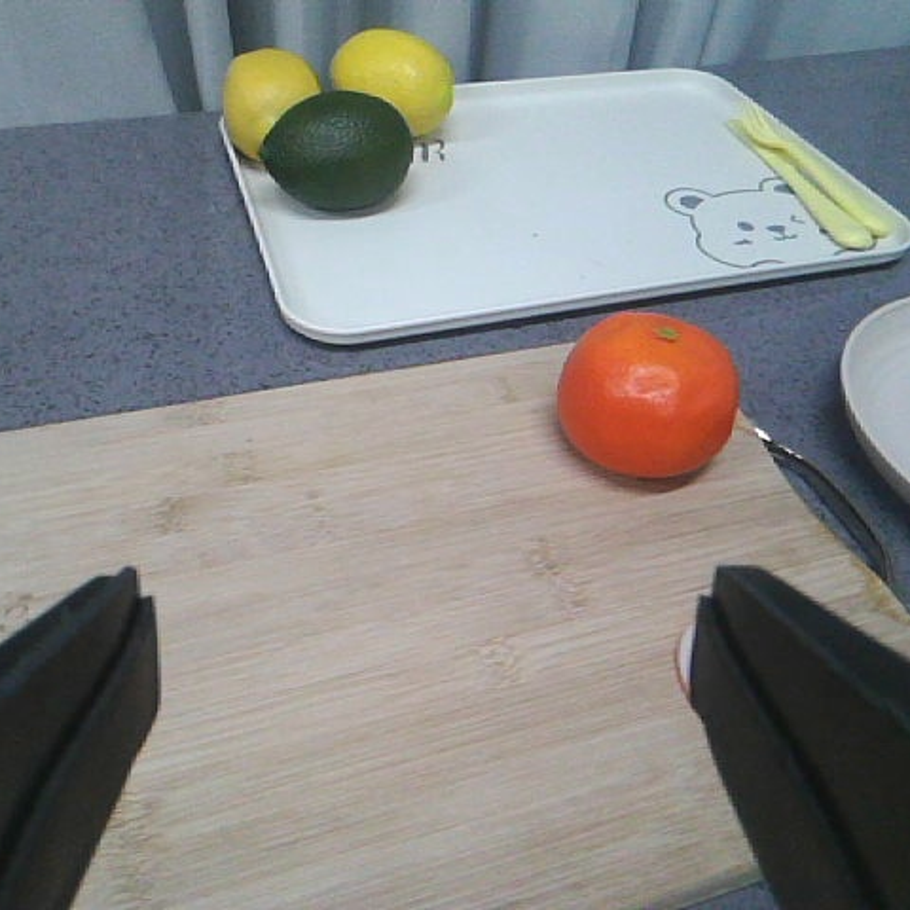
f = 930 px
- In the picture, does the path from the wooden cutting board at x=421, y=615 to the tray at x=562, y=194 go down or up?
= up
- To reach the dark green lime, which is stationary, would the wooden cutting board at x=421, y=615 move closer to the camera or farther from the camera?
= farther
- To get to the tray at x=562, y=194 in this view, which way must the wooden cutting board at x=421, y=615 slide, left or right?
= right
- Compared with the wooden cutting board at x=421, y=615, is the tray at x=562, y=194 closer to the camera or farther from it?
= farther
